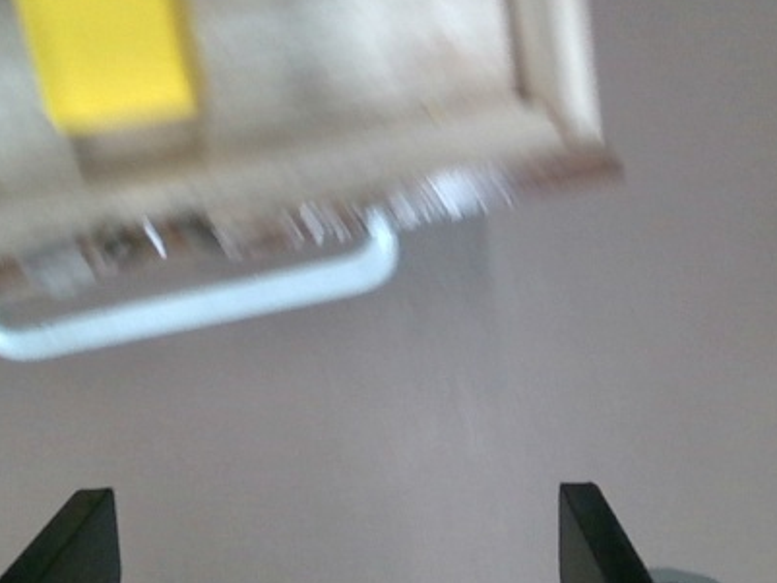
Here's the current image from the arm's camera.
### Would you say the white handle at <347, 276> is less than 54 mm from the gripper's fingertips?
No

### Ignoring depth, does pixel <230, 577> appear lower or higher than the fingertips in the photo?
Lower

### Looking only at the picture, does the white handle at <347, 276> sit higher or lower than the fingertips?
Higher

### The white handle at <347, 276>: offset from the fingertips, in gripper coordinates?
Left: 3 mm, up: 27 mm, forward: 122 mm

